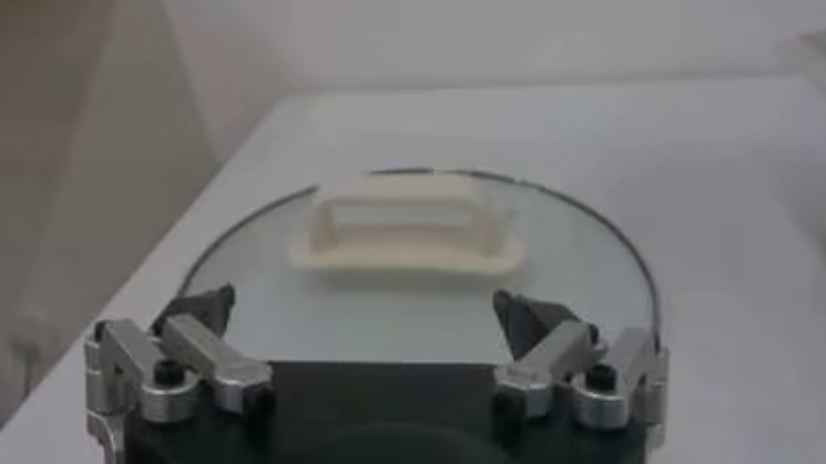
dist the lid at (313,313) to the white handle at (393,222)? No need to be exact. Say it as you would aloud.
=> Seven centimetres.
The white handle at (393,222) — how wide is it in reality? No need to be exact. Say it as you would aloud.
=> Five centimetres.
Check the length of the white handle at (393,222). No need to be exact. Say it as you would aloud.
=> Eleven centimetres.
